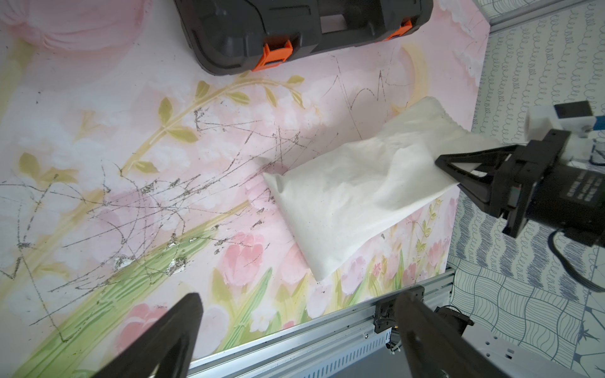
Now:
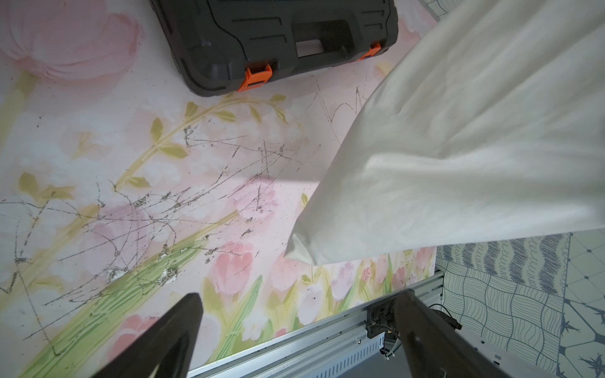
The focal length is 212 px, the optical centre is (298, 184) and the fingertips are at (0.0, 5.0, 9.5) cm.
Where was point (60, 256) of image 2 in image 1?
[65, 242]
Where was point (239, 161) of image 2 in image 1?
[252, 148]
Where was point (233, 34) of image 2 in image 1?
[251, 2]
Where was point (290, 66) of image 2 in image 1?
[311, 43]
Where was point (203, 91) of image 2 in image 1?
[216, 69]
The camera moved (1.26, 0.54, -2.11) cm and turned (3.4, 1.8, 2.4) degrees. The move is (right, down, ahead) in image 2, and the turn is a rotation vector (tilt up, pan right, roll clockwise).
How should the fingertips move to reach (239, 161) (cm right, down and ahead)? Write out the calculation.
Same point in image 1: (252, 148)
Lens distortion: small
With the camera's turn undone = (252, 148) rotated by (-3.4, -1.8, -2.4) degrees = (244, 163)
Parallax in x = 244 - 239 = 5 px, too small to triangulate
Estimated depth ≈ 30.6 cm
Right of the camera ≈ -8.5 cm
Down from the camera ≈ -3.0 cm
Offset = (right, down, depth) - fingertips = (-8.5, -3.0, 30.6) - (0.0, 5.0, 9.5) = (-8.5, -8.0, 21.1) cm
Between the fingers? no
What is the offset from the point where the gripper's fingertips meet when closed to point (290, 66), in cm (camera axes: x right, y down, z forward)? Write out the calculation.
Same point in image 1: (311, 43)
Lens distortion: small
With the camera's turn undone = (311, 43) rotated by (-3.4, -1.8, -2.4) degrees = (299, 60)
Parallax in x = 299 - 290 = 9 px, too small to triangulate
Estimated depth ≈ 26.2 cm
Right of the camera ≈ -1.1 cm
Down from the camera ≈ -13.6 cm
Offset = (right, down, depth) - fingertips = (-1.1, -13.6, 26.2) - (0.0, 5.0, 9.5) = (-1.1, -18.6, 16.7) cm
Between the fingers? no
